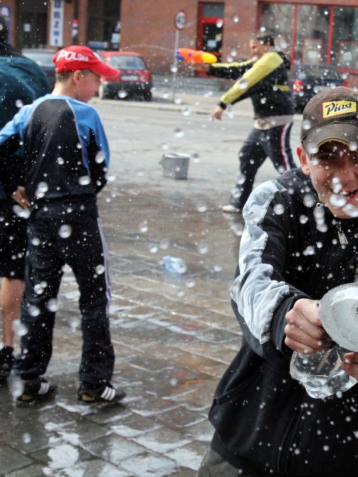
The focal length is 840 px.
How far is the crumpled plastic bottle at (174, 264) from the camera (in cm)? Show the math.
Endpoints: (161, 262), (187, 268)
Physical size ≈ 22.8 cm
Size in the image = √((187 − 161)² + (268 − 262)²) = 27 px
Distance from the camera = focal length × physical size ÷ size in the image = 840 × 22.8 ÷ 27 = 709.3 cm
